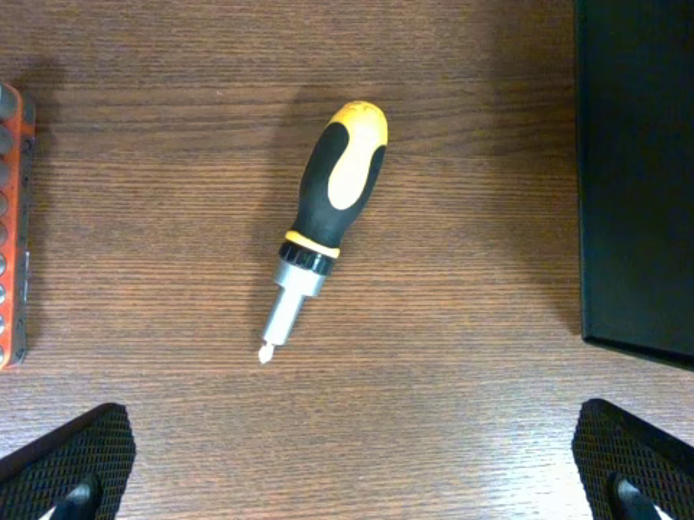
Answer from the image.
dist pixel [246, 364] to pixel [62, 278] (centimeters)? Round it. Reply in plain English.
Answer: Pixel [62, 278] lies at a distance from pixel [246, 364] of about 9 cm.
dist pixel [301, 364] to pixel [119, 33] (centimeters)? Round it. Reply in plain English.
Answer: Pixel [119, 33] lies at a distance from pixel [301, 364] of about 17 cm.
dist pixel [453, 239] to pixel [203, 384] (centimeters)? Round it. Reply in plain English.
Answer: Pixel [203, 384] lies at a distance from pixel [453, 239] of about 13 cm.
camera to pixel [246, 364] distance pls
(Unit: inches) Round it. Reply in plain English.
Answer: The distance from the camera to pixel [246, 364] is 8 in.
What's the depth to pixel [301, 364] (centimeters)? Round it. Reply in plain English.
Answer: Pixel [301, 364] is at a depth of 22 cm.
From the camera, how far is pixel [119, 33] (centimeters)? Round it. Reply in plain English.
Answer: The camera sees pixel [119, 33] at a depth of 21 cm.
